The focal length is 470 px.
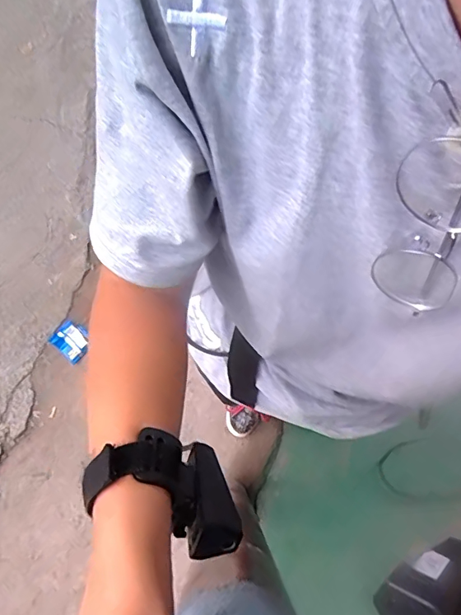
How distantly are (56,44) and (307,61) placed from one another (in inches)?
71.09

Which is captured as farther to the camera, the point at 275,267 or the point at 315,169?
the point at 275,267

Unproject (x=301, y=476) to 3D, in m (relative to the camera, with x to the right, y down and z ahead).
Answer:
(0.215, 0.511, 1.430)

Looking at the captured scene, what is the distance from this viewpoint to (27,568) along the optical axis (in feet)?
4.471

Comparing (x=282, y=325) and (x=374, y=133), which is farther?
(x=282, y=325)

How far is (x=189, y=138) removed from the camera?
0.264 meters

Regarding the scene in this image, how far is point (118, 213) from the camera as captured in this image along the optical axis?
13.20 inches

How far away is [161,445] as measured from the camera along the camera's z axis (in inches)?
11.29

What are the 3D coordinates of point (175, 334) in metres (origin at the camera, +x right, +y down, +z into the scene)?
(-0.044, 0.021, 0.377)

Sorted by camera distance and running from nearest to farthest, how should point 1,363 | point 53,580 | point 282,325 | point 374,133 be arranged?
point 374,133
point 282,325
point 53,580
point 1,363

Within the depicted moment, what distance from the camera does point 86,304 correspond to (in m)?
1.638

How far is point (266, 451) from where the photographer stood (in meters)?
1.452

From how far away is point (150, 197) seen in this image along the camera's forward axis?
317 mm

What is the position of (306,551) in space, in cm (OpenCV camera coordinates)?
(21.5, 68.6, 133.6)

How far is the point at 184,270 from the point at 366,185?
0.162 m

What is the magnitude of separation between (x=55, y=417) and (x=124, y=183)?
136.2 cm

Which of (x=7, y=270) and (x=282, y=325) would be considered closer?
(x=282, y=325)

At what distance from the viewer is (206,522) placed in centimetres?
28.9

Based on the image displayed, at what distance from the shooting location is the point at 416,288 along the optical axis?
28.0 cm

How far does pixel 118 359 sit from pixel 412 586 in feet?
0.750

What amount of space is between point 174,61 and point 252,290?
16.5 centimetres

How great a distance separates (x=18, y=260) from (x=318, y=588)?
1.377 metres

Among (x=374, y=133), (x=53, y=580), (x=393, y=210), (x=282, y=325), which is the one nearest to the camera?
(x=374, y=133)
